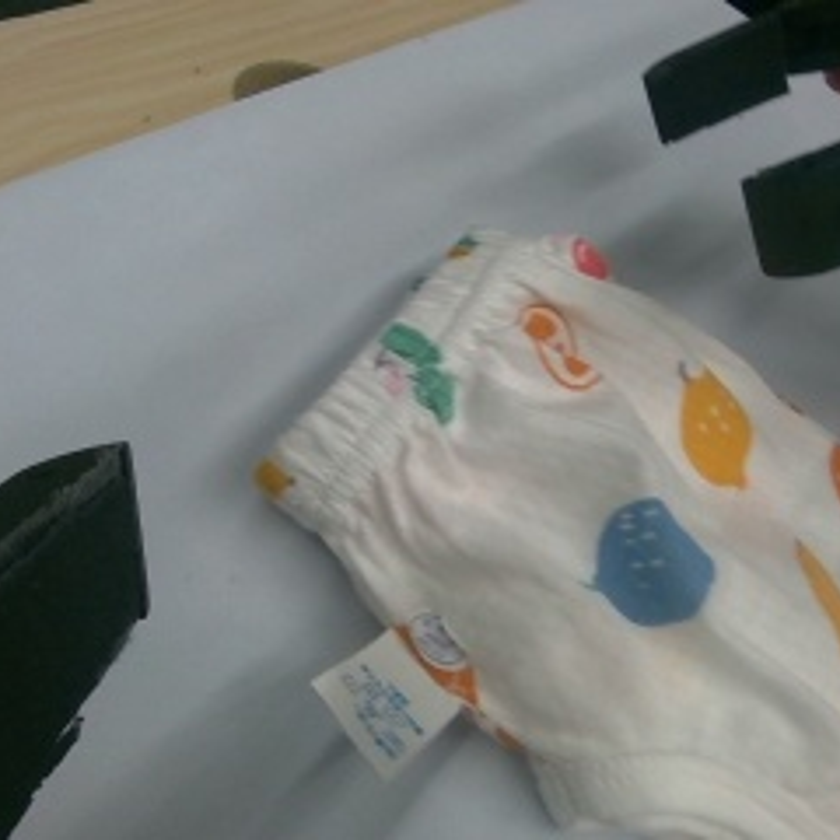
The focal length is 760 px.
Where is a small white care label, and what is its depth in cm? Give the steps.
Pixel: (397, 708)
Edges: (352, 660), (426, 744)
Span in the image = √((426 − 352)² + (744 − 660)²) = 112 px
Physical span ≈ 2.1 cm
Depth = focal length × physical span ÷ span in the image = 760 × 2.1 ÷ 112 = 14.2 cm
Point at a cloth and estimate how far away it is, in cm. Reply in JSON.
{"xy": [589, 516], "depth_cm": 16.8}
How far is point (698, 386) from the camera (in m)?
0.207
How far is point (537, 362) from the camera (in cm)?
17.6
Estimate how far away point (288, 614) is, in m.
0.165
